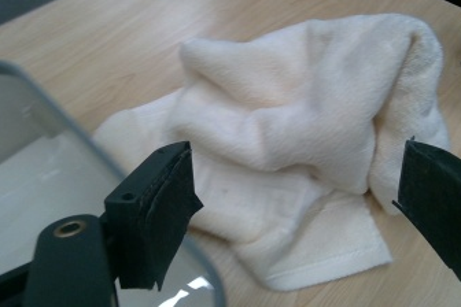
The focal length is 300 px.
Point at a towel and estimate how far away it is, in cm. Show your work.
Position in the image: (298, 115)
Opposite edges: (259, 39), (300, 288)
Span in the image = √((300 - 259)² + (288 - 39)²) = 252 px
Actual span ≈ 19.9 cm
Depth = focal length × actual span / span in the image = 300 × 19.9 / 252 = 23.7 cm
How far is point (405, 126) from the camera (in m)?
0.220
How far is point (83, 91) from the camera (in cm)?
31.6
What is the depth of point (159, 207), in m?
0.073
